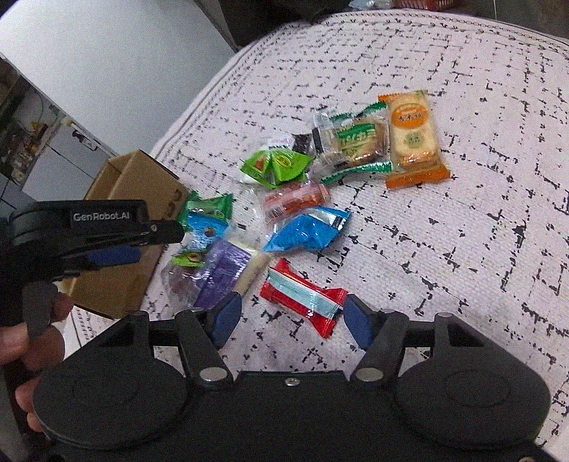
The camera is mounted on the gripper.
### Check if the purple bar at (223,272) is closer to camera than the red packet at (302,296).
no

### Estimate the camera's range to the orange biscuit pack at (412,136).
about 6.5 inches

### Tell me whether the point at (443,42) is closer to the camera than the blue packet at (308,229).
no

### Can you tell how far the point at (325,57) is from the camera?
about 12.2 inches

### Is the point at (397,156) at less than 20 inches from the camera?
yes

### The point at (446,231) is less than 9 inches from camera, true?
yes

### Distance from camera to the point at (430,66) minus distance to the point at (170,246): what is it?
about -3.4 inches

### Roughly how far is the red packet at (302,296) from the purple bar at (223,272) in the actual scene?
about 2.9 inches

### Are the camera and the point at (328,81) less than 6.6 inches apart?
no

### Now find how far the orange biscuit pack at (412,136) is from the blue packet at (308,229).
about 4.0 inches

